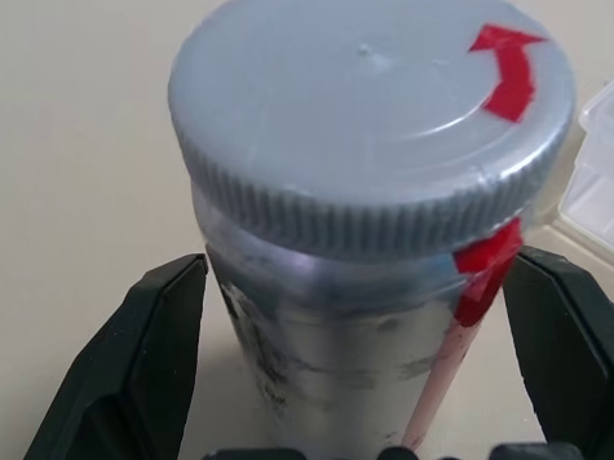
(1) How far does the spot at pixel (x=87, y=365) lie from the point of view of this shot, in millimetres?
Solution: Roughly 79 mm.
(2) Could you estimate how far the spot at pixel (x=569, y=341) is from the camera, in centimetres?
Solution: The depth is 8.8 cm.
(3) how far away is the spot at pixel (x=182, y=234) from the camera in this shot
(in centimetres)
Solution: 20.7 cm from the camera.
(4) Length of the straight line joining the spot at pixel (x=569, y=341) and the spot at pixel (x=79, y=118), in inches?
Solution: roughly 9.4 in
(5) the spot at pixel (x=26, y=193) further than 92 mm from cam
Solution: yes
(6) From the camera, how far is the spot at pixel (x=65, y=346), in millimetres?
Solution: Its depth is about 176 mm.
